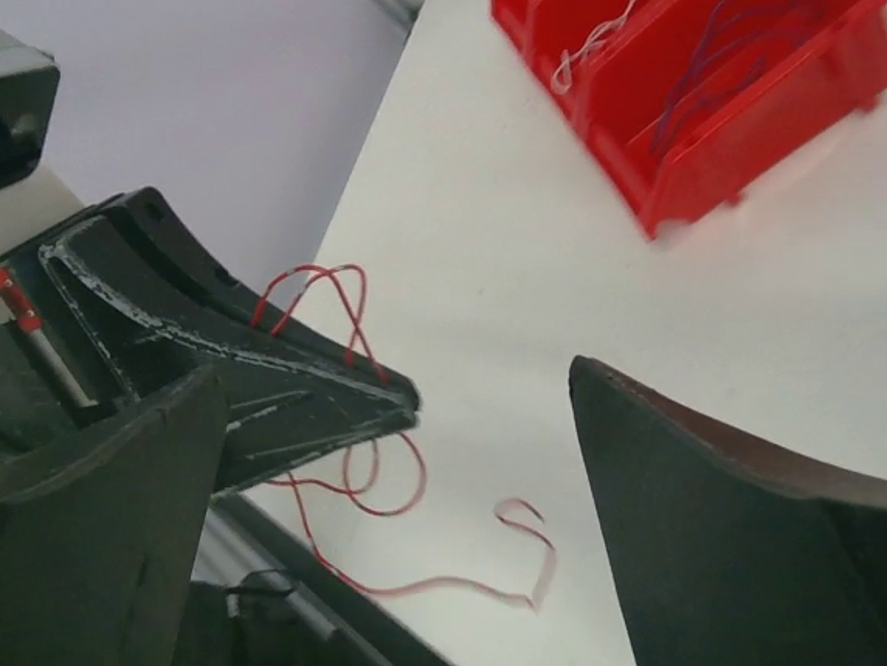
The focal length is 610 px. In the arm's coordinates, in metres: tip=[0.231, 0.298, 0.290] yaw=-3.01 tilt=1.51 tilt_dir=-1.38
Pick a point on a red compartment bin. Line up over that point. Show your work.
Red compartment bin: at (796, 55)
Spot straight below the gripper: (759, 553)
Error right in the image ≈ 0.117 m
Error up in the image ≈ 0.227 m
Image right, in the arm's axes = (cos(yaw), sin(yaw)) = (cos(-3.01), sin(-3.01)) = (-0.991, -0.131)
Image up, in the arm's axes = (-sin(yaw), cos(yaw)) = (0.131, -0.991)
Move = error right * image right + error up * image up = 0.117 * (-0.991, -0.131) + 0.227 * (0.131, -0.991) = (-0.086, -0.240) m
Goal = tip + move = (0.231, 0.298) + (-0.086, -0.240) = (0.145, 0.058) m
Distance to move = sqrt((-0.086)^2 + (-0.240)^2) = 0.255 m
Already lined up (within 0.02 m)? 0.255 >= 0.02, so no
